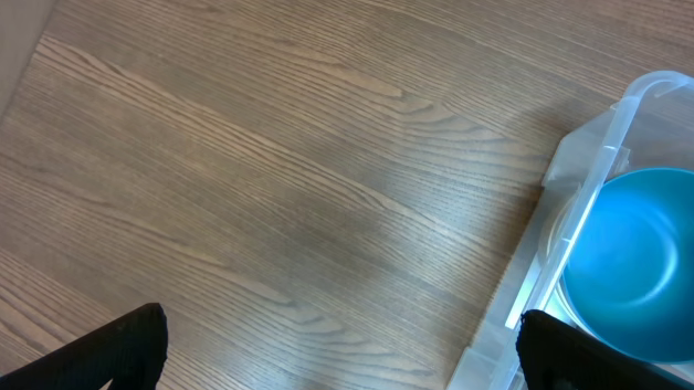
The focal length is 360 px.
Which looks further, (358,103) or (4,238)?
(4,238)

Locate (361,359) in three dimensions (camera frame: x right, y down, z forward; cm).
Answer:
(1.8, 19.5, 42.3)

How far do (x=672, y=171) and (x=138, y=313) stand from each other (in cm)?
40.9

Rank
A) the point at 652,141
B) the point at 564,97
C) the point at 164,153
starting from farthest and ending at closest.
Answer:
the point at 164,153 > the point at 564,97 > the point at 652,141

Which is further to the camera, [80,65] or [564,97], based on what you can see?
[80,65]

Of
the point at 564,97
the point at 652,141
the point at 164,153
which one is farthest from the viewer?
the point at 164,153

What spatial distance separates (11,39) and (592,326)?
77.1cm

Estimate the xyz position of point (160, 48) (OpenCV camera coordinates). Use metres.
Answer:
(-0.239, -0.189, 0.458)

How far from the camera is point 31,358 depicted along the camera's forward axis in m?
0.458

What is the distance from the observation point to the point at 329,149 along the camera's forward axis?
1.426 ft

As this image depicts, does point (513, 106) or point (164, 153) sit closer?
point (513, 106)

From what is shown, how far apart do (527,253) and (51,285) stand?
1.951ft

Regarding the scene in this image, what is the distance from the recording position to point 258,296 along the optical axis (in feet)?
1.431

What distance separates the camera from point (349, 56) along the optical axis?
0.436 metres

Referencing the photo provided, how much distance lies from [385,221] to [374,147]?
0.293 feet

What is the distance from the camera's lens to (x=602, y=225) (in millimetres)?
373

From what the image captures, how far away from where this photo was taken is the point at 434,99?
0.426m

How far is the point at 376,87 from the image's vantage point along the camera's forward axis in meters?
0.432

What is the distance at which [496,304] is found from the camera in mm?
412

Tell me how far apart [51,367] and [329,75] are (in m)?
0.417

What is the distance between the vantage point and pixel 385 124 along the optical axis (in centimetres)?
43.0

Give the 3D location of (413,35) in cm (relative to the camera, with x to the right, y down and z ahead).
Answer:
(8.0, -19.1, 43.1)

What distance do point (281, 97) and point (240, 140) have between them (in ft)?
0.241
